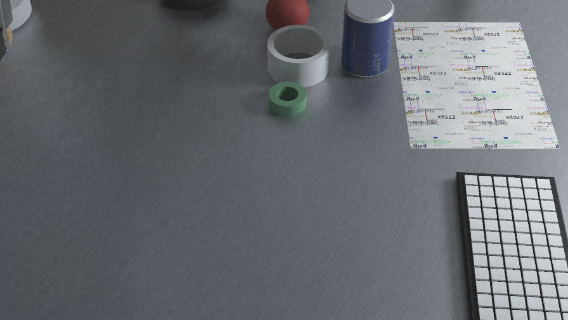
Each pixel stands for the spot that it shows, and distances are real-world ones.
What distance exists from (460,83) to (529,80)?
10.6 cm

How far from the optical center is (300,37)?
1246 millimetres

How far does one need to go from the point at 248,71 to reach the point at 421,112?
27.6 centimetres

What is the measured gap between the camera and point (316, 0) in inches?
53.91

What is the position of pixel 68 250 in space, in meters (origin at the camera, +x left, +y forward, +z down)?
(0.271, 0.996, 0.113)

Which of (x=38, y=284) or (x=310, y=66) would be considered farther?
(x=310, y=66)

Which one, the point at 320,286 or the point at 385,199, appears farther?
the point at 385,199

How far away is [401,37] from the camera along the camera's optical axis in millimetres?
1295

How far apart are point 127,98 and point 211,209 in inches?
10.25

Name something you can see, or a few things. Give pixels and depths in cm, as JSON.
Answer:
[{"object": "can", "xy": [367, 36], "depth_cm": 116.4}]

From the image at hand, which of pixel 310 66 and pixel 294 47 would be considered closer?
pixel 310 66

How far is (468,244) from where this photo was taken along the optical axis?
0.980 meters

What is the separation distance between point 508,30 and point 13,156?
31.49 inches

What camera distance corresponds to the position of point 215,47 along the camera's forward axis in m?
1.279

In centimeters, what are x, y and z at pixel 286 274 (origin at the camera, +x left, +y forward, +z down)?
(-0.3, 96.8, 14.0)

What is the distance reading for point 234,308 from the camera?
0.934m

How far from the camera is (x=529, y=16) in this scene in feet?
4.368

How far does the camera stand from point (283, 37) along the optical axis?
123.8 cm
